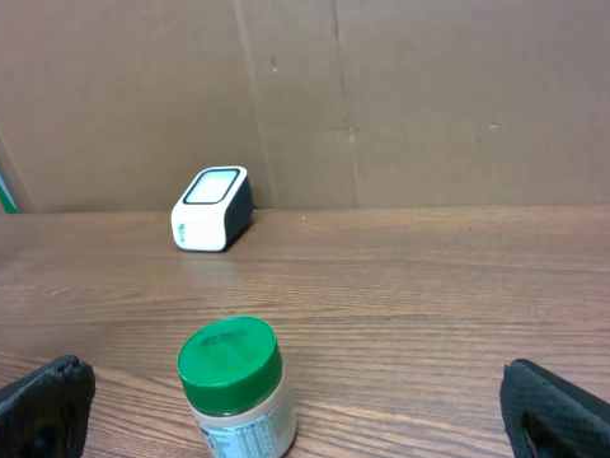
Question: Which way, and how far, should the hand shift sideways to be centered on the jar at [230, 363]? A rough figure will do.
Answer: 2 in to the left.

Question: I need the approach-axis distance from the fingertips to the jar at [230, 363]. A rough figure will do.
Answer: About 5 in.

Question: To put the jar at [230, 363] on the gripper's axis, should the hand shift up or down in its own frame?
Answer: Down.

